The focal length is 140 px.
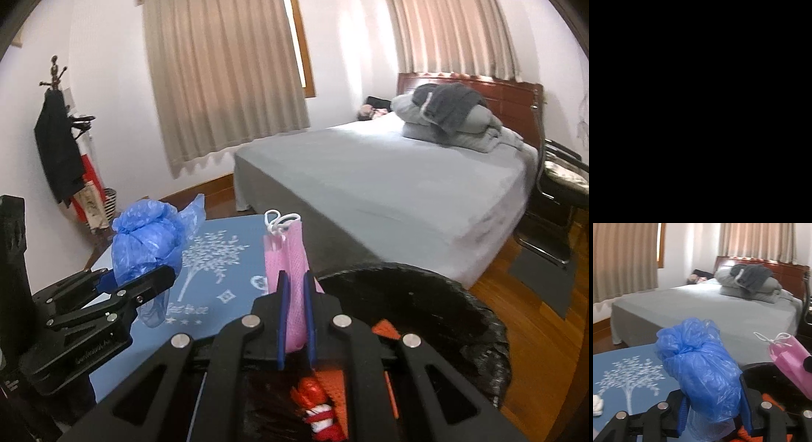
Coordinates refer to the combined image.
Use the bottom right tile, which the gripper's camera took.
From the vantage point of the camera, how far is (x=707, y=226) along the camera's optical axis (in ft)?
8.256

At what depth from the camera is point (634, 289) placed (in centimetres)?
197.1

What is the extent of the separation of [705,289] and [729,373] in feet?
6.251

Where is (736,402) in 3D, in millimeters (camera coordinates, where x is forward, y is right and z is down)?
(86, 22, 46)

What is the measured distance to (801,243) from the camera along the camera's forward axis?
1.566 metres

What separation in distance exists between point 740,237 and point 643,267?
176.9 centimetres

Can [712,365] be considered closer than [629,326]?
Yes

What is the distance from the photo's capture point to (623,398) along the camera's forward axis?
27.2 cm

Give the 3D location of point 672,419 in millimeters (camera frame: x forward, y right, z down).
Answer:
(66, -17, 47)

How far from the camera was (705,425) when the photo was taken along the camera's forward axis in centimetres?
10.1

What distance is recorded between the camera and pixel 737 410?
0.085 meters

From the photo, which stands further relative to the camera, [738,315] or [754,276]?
[754,276]

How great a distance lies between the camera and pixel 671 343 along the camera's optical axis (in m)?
0.096

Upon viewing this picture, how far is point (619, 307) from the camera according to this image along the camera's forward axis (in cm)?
127.9

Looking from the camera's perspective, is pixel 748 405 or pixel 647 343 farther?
pixel 647 343

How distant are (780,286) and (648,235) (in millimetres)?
2084

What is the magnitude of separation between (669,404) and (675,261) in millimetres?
2863
